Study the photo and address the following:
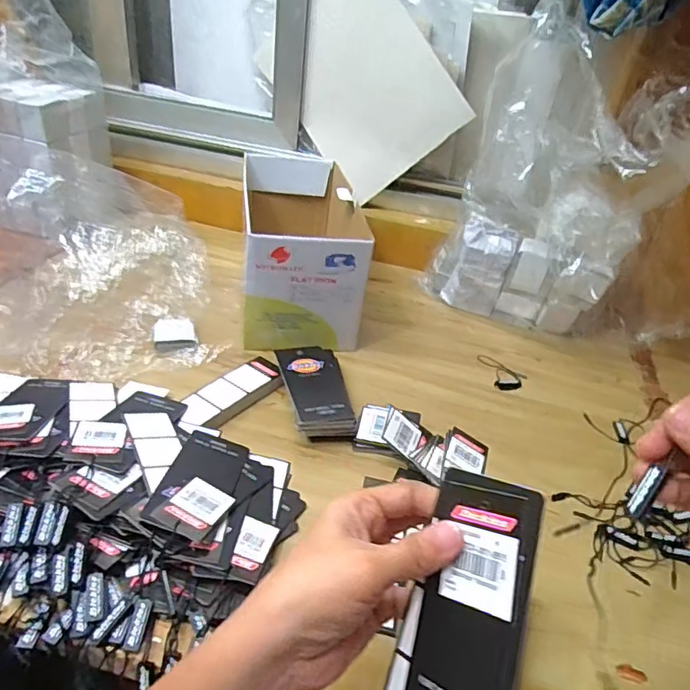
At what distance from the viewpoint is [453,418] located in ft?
1.74

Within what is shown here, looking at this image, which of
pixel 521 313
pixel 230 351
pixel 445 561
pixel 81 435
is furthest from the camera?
pixel 521 313

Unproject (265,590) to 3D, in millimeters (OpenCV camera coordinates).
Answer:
(-34, 105, 229)

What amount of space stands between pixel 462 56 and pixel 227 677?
0.72 metres

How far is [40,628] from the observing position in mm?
310

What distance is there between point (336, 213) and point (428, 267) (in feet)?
0.52

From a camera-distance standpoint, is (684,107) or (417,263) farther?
(417,263)

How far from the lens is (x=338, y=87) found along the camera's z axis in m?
0.78

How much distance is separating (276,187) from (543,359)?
16.52 inches

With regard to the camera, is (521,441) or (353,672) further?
(521,441)

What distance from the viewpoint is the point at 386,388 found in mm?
554

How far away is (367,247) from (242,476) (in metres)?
0.26

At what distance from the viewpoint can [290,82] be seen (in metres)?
0.79

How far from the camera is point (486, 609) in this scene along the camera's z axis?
0.23 meters

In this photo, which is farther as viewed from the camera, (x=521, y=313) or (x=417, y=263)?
(x=417, y=263)

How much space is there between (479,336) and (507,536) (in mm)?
462

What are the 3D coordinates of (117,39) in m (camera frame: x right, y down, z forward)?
(-0.350, -0.469, 0.822)

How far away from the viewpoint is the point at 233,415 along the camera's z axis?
1.578ft

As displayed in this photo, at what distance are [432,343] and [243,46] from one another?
0.56m

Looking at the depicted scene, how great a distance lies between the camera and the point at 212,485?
392 mm

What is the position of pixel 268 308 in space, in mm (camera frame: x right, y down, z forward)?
(-80, -38, 557)

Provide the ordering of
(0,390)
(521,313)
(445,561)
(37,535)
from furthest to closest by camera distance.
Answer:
1. (521,313)
2. (0,390)
3. (37,535)
4. (445,561)

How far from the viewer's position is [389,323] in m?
0.67
